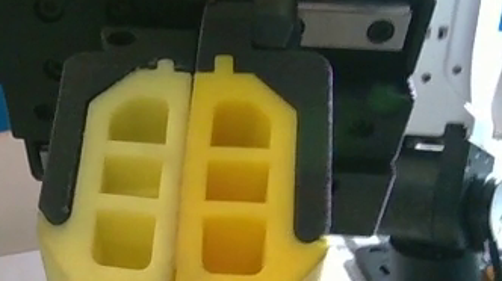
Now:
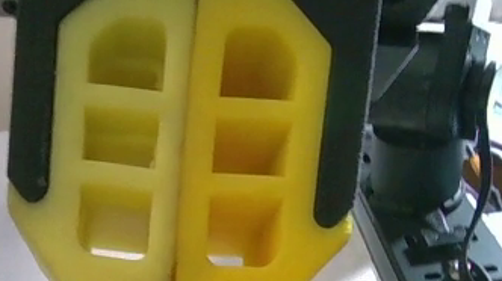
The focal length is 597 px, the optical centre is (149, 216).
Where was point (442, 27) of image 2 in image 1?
[440, 146]
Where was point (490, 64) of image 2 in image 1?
[490, 179]
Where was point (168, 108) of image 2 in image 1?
moved
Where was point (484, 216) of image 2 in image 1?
out of view
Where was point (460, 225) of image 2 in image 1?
out of view
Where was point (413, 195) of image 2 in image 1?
out of view
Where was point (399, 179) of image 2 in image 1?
out of view
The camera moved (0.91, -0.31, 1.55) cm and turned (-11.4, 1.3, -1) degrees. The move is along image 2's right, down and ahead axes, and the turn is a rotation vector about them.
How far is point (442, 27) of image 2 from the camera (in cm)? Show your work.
Same point in image 1: (440, 146)
Lens distortion: small
With the camera's turn undone = (440, 146) rotated by (11.4, -1.3, 1) degrees = (438, 28)
Shift in x = 438 − 442 = -4 px, too small to triangulate
Estimated depth ≈ 34.5 cm
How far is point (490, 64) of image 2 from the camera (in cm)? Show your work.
Same point in image 1: (490, 179)
Lens distortion: small
With the camera's turn undone = (490, 179) rotated by (11.4, -1.3, 1) degrees = (484, 64)
Shift in x = 484 − 490 = -6 px, too small to triangulate
Estimated depth ≈ 35.2 cm
